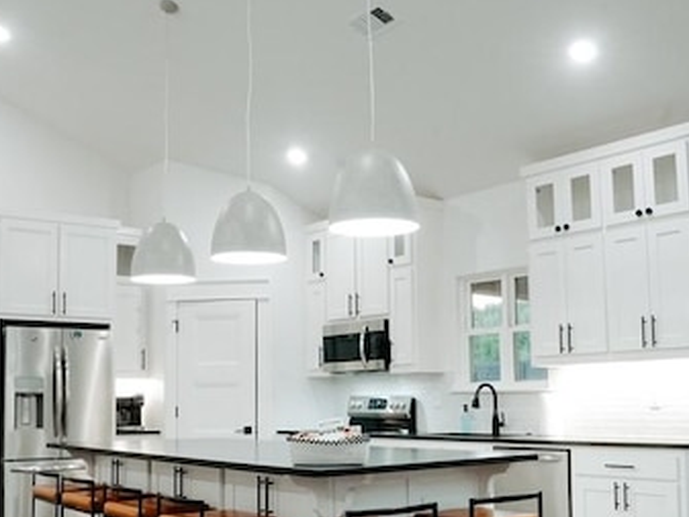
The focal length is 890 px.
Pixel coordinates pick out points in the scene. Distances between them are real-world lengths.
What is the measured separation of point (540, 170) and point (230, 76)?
7.46 feet

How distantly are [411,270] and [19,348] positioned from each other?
317 cm

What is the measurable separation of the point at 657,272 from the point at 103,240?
14.9 feet

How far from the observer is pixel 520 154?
6.24 meters

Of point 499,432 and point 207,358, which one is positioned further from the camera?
point 207,358

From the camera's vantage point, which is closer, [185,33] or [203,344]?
[185,33]

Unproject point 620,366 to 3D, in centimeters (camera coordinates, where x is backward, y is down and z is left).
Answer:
(-574, 70, -178)

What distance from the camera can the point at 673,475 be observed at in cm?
474

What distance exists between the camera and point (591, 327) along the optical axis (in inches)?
219

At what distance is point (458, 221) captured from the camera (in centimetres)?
695

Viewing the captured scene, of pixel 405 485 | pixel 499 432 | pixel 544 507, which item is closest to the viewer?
pixel 405 485

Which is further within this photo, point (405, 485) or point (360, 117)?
point (360, 117)

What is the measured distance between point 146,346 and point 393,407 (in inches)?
93.4

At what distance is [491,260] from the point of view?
6.69 metres

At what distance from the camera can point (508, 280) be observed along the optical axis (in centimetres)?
666

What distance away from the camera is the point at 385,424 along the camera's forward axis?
703cm

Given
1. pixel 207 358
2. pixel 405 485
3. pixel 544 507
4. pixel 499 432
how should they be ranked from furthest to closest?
pixel 207 358 → pixel 499 432 → pixel 544 507 → pixel 405 485

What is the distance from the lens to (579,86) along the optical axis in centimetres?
540

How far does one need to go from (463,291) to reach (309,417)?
1839mm

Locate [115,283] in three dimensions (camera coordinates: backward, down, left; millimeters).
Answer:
(-7607, 214, 1985)

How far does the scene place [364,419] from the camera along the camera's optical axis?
7167 mm

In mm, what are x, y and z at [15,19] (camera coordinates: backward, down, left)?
(-6531, -1749, 2415)

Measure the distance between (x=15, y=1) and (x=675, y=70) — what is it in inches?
174
